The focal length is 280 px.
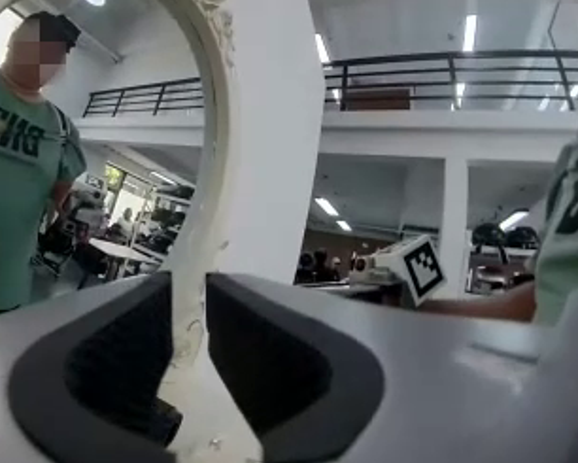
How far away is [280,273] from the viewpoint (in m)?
1.106

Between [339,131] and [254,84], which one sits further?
[339,131]

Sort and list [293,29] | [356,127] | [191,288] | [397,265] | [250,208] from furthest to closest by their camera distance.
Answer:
1. [356,127]
2. [293,29]
3. [250,208]
4. [191,288]
5. [397,265]

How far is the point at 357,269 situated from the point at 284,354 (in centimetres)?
31.7

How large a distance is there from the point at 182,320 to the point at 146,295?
48.7cm

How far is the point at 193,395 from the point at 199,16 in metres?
0.746

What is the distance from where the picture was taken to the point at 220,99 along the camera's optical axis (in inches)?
19.84

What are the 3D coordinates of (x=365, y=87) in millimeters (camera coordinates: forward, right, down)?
(3416, 1054, -1701)

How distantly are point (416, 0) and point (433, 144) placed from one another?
3.247 m

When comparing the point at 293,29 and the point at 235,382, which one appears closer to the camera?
the point at 235,382

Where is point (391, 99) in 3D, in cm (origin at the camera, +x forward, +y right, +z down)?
(326.7, 129.9, -145.5)

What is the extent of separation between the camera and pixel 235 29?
0.490 metres

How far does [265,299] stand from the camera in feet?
0.319

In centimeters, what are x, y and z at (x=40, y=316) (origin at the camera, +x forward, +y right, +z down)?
(6.4, -6.6, 3.0)

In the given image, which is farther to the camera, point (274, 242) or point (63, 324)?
point (274, 242)

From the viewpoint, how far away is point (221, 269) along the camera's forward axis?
613mm

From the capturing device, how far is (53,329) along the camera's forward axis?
0.200ft

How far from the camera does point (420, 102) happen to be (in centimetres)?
338.3

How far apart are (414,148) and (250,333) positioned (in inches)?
128.29

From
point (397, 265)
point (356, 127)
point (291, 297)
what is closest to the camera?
point (291, 297)

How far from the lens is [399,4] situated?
163.93 inches

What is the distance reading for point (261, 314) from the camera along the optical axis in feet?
0.298

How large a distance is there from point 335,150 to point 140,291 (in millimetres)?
3334
